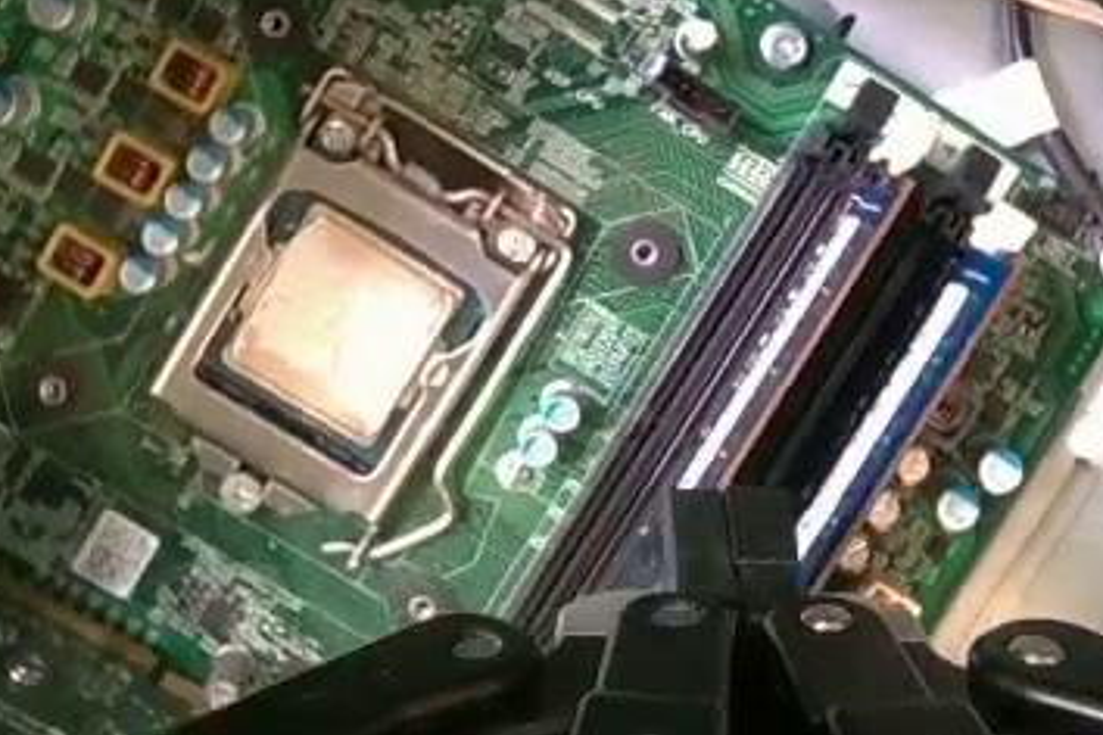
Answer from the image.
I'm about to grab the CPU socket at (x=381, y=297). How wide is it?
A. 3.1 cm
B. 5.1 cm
B. 5.1 cm
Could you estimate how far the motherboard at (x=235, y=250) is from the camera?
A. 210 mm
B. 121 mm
A. 210 mm
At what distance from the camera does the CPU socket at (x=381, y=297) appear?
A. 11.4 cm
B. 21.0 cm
B. 21.0 cm
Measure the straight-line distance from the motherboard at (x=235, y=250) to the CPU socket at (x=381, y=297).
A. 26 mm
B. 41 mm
A. 26 mm
